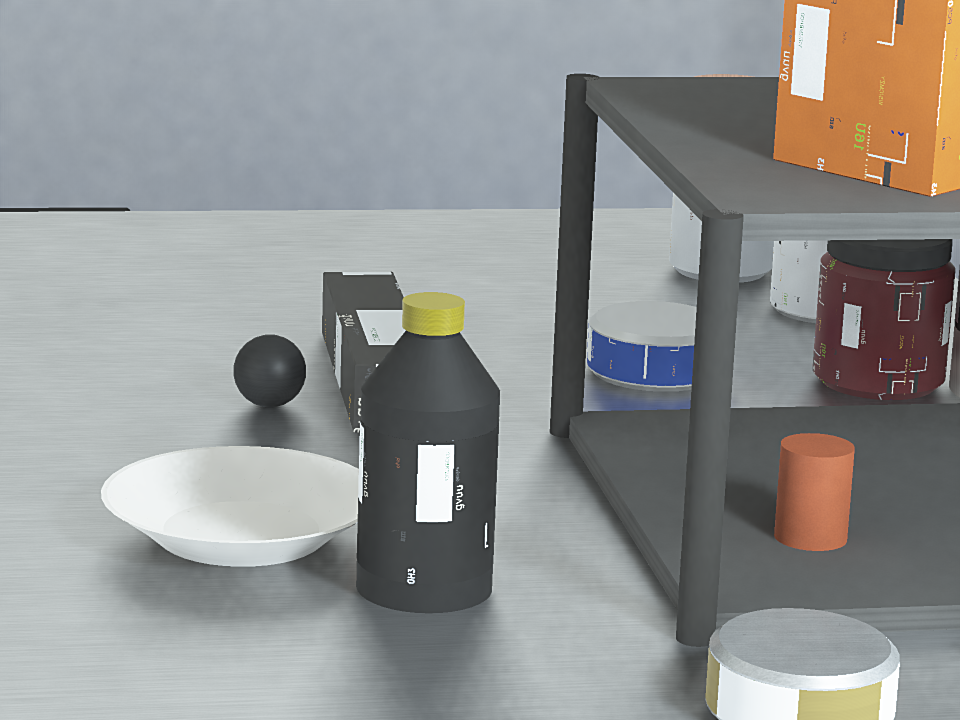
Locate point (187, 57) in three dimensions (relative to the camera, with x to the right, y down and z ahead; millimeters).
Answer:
(-481, -497, 4595)

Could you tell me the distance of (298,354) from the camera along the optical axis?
163.5 cm

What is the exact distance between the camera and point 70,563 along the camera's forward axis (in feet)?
4.596

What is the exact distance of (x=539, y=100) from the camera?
4.693m

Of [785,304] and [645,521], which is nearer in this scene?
[645,521]

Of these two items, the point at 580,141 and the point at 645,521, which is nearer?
the point at 645,521

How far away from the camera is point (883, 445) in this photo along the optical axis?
5.192ft

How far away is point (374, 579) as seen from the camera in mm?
1362

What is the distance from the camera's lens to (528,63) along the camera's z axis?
15.325 feet

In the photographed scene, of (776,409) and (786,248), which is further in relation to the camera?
(786,248)

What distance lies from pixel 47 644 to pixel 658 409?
0.490m

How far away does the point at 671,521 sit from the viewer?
145.3 cm

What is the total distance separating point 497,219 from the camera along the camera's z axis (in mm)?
2086

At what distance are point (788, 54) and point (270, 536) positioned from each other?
35.9 centimetres

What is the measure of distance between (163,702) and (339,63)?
344.5 centimetres

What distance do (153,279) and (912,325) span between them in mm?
528

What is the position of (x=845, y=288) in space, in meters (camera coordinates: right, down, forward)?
(0.221, -0.043, 1.689)
